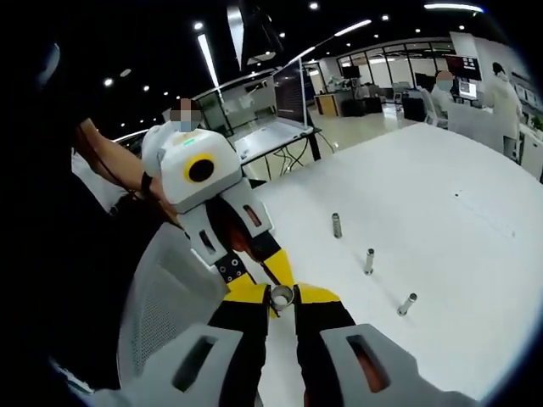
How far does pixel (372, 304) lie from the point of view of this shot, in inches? 8.7 inches
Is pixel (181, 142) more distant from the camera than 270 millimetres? no
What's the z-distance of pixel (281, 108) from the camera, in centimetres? 68.7 centimetres
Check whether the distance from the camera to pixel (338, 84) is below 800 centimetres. yes
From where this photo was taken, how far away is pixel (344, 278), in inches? 10.9 inches
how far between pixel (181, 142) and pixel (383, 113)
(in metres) 5.481 metres
